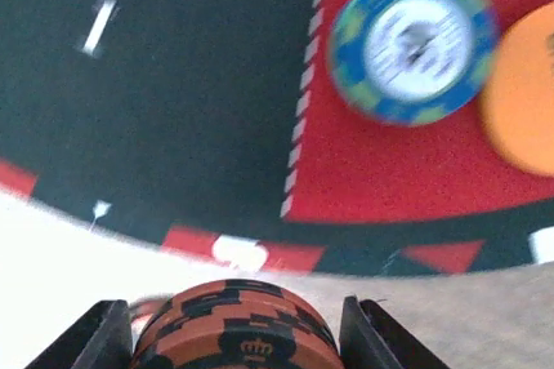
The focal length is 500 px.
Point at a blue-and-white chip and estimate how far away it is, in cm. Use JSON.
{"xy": [411, 44], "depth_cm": 13.1}
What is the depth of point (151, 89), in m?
0.142
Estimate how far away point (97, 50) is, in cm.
14.0
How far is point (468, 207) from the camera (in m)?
0.149
